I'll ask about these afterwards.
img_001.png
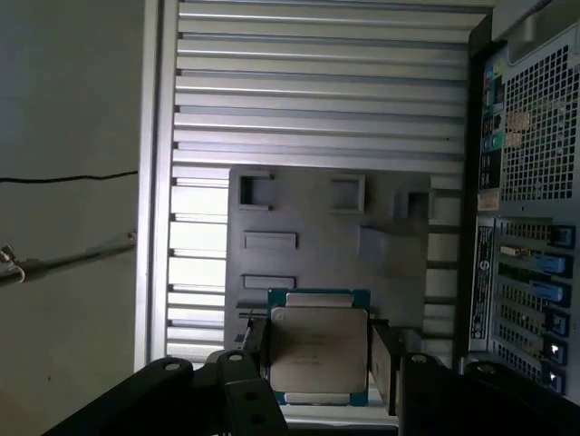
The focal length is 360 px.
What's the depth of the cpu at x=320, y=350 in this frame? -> 0.156m.
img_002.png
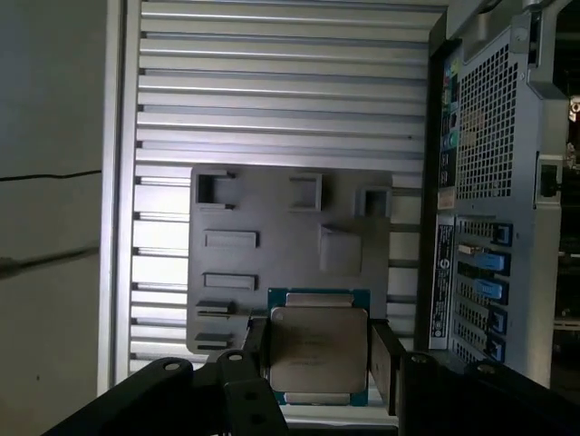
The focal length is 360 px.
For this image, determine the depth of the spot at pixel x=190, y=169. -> 0.395m.
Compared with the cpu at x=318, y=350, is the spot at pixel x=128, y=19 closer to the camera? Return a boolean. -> False
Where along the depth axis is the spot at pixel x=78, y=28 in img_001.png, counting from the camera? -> 1.233m.
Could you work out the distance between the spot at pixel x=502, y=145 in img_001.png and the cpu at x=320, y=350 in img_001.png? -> 0.283m.
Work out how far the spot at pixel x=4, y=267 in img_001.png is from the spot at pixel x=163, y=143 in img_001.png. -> 0.307m.
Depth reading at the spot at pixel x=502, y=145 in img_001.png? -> 0.330m.
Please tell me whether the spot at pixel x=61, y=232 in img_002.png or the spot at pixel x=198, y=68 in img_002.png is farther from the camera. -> The spot at pixel x=61, y=232 in img_002.png.
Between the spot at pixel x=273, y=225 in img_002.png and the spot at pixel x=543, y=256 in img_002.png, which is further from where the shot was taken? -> The spot at pixel x=273, y=225 in img_002.png.
